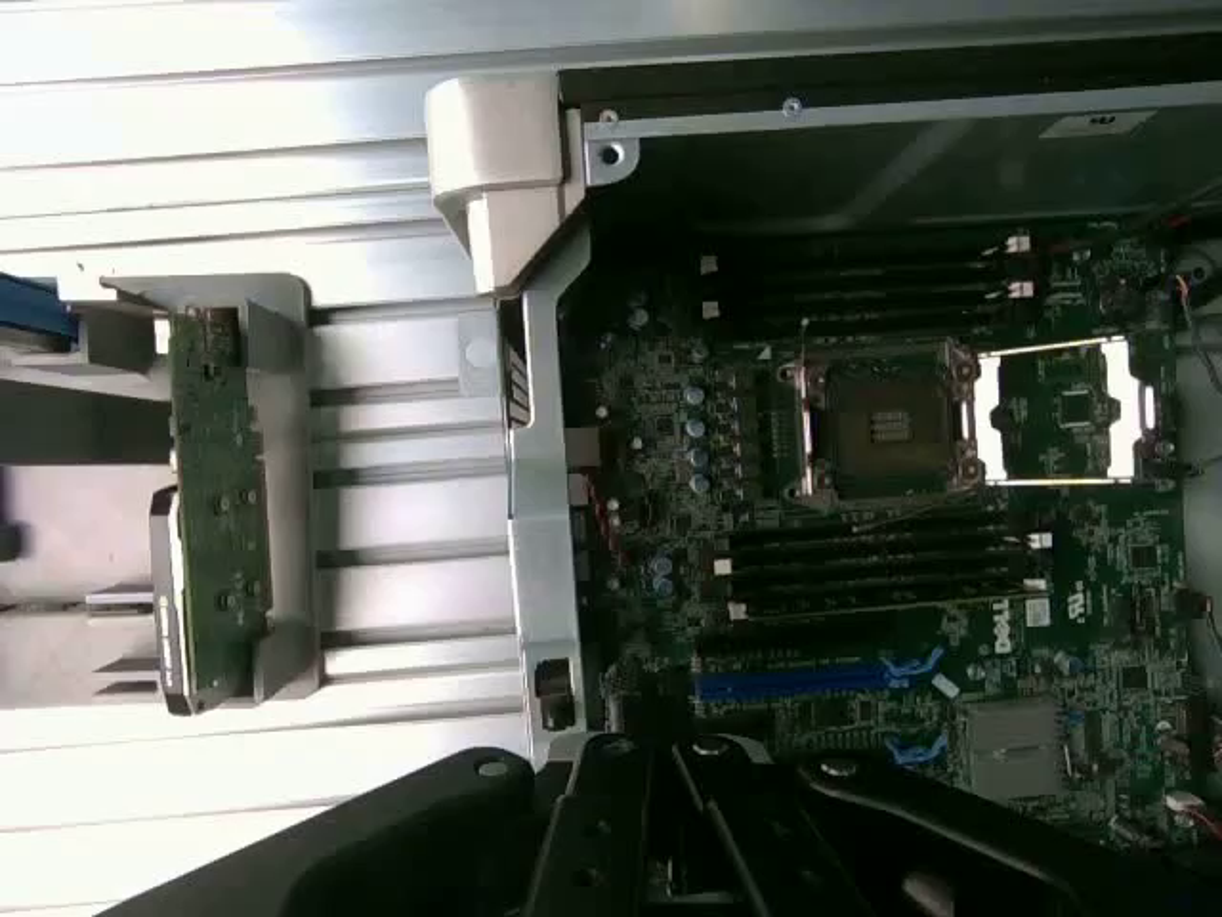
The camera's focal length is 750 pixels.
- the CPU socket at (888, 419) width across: 8 centimetres.
